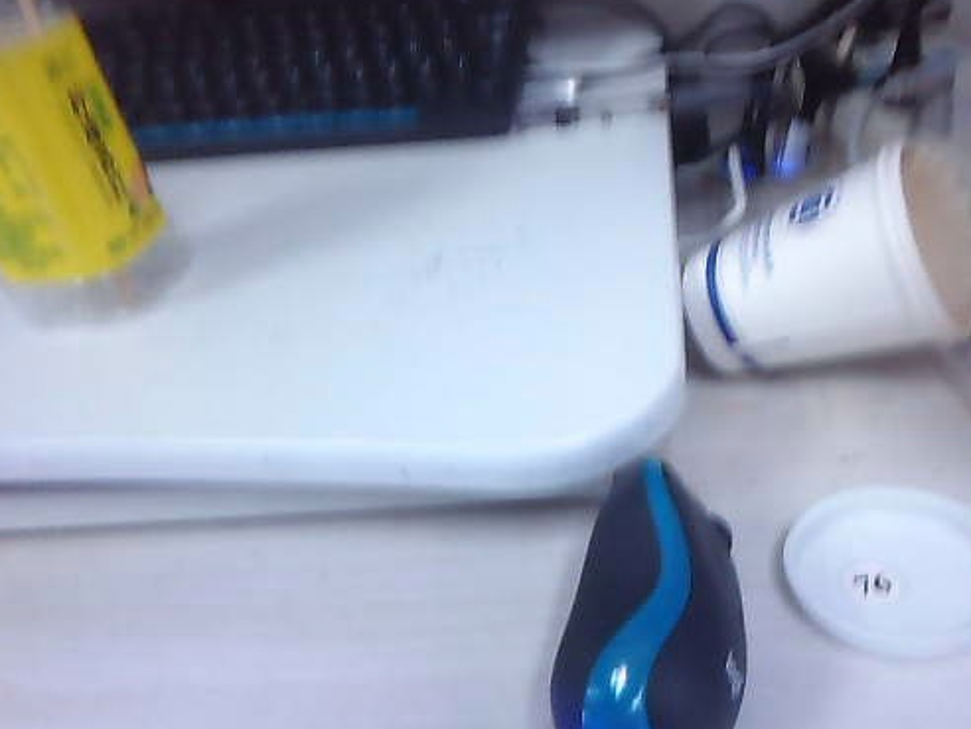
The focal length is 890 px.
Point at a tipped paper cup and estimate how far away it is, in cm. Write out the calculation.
Pixel: (841, 275)
Edges: (822, 178), (848, 358)
Size in the image = √((848 - 822)² + (358 - 178)²) = 182 px
Real size ≈ 6.7 cm
Distance = focal length · real size / size in the image = 890 · 6.7 / 182 = 32.8 cm
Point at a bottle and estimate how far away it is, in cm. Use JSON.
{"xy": [42, 159], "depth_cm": 31.5}
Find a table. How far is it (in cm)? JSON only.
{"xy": [249, 690], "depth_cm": 27.8}
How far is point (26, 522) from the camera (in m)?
0.336
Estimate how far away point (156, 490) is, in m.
0.317
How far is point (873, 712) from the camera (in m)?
0.247
